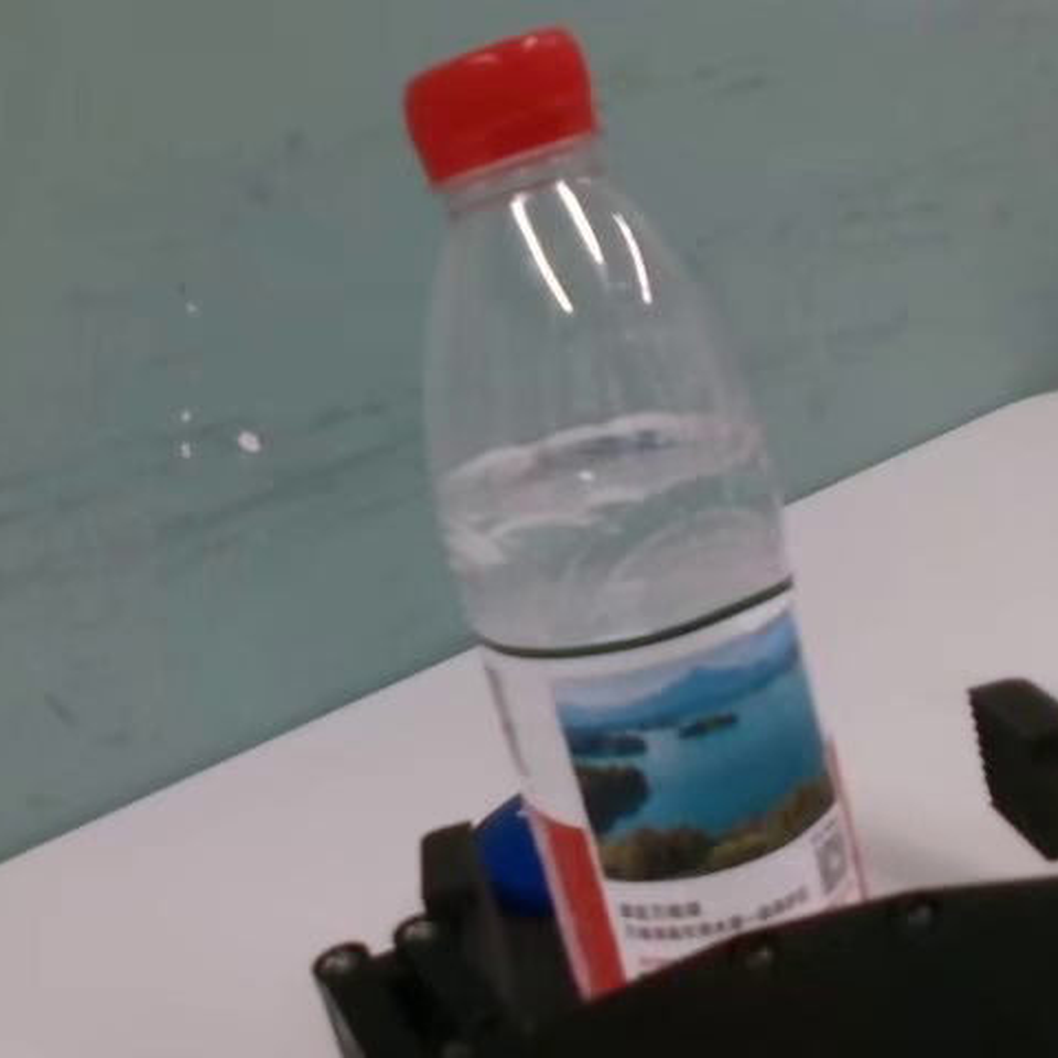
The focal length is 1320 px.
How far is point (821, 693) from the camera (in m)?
0.47
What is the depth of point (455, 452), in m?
0.24
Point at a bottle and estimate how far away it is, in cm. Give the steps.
Position in the image: (607, 501)
Endpoints: (448, 548), (767, 452)
Size in the image = sqrt((767 - 448)**2 + (548 - 452)**2) = 333 px
Real size ~ 6.0 cm
Depth = focal length * real size / size in the image = 1320 * 6.0 / 333 = 23.8 cm
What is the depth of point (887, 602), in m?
0.53
